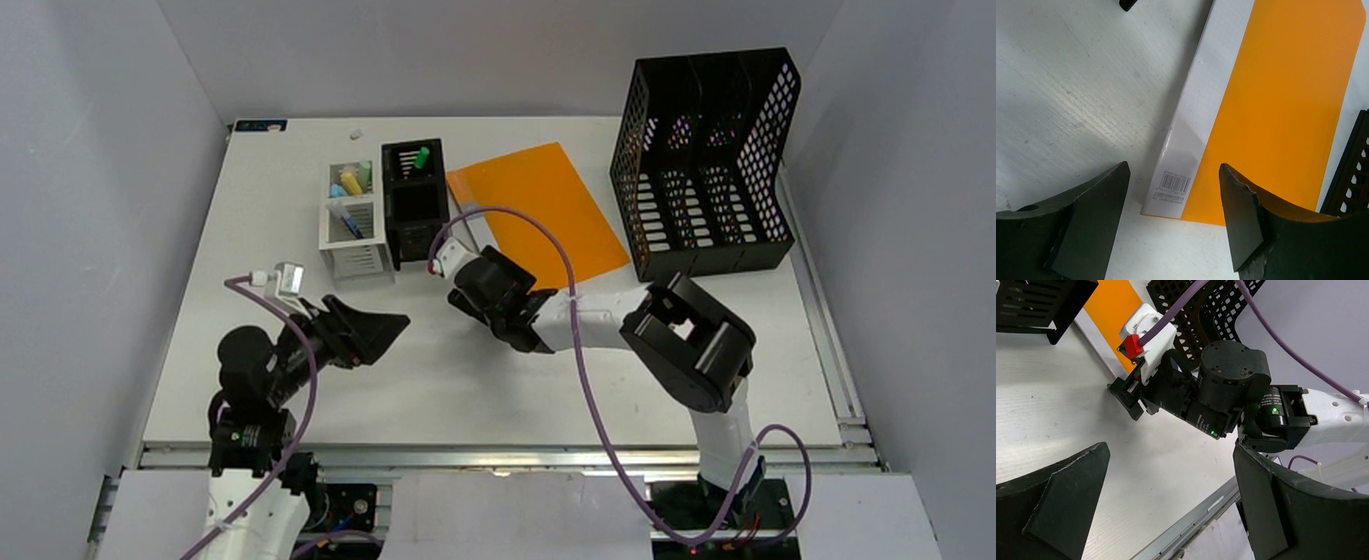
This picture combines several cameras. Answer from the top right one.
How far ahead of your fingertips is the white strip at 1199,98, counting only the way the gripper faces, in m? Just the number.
0.045
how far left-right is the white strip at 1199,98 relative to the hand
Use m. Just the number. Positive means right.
+0.018
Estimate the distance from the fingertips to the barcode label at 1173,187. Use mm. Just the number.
19
